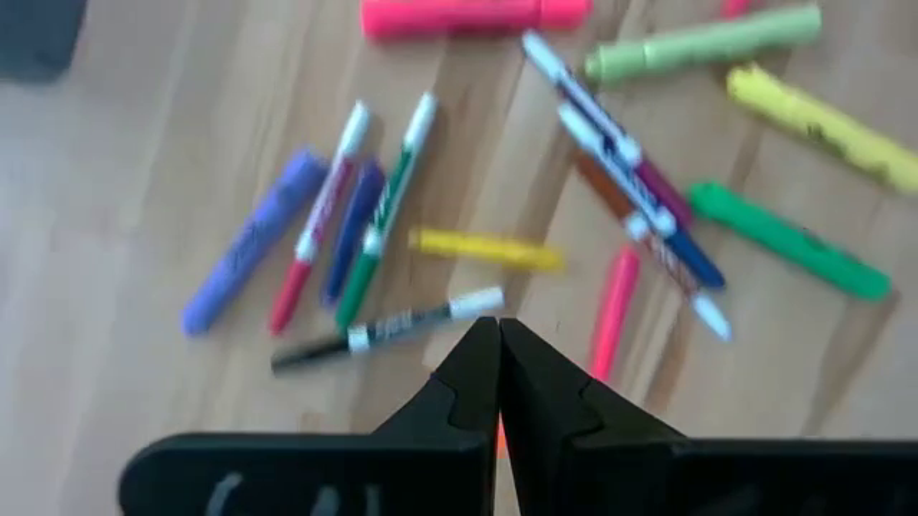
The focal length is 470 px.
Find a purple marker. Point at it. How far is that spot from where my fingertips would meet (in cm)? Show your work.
Where the fingertips would meet: at (505, 343), depth ≈ 11.0 cm
Purple marker: at (297, 185), depth ≈ 24.6 cm
Forward = object depth − fingertip depth = 24.6 − 11.0 = 13.6 cm
Right of the fingertips ≈ -9.8 cm
Down from the fingertips ≈ -6.0 cm
Straight-line distance = √(forward² + right² + down²) = √(13.6² + (-9.8)² + (-6.0)²) = 17.8 cm
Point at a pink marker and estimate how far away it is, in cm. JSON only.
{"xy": [626, 264], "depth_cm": 26.2}
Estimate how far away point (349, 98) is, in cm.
25.5
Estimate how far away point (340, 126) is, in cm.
25.6
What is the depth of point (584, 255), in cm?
26.7
